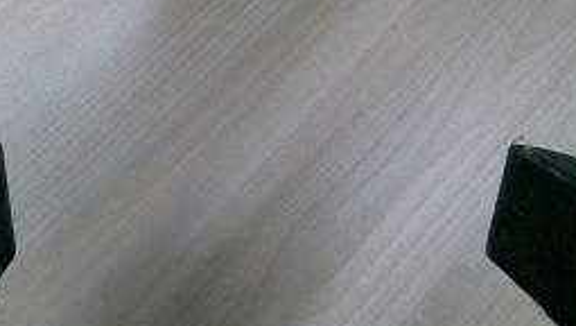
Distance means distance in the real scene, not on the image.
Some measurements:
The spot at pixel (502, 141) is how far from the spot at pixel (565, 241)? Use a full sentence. The distance separating the spot at pixel (565, 241) and the spot at pixel (502, 141) is roughly 0.101m.
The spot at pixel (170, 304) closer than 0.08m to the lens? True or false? false
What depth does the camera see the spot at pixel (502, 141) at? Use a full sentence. The estimated depth of the spot at pixel (502, 141) from the camera is 0.177m.
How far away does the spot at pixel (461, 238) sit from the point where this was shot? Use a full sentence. The photo places the spot at pixel (461, 238) at a depth of 0.166m.
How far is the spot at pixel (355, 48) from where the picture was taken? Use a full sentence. The camera is separated from the spot at pixel (355, 48) by 0.170m.
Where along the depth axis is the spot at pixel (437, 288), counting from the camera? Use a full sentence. By my estimate, the spot at pixel (437, 288) is 0.161m from the camera.
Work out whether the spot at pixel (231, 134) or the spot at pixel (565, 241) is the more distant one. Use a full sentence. Depth comparison of the spot at pixel (231, 134) and the spot at pixel (565, 241): the farther is the spot at pixel (231, 134).
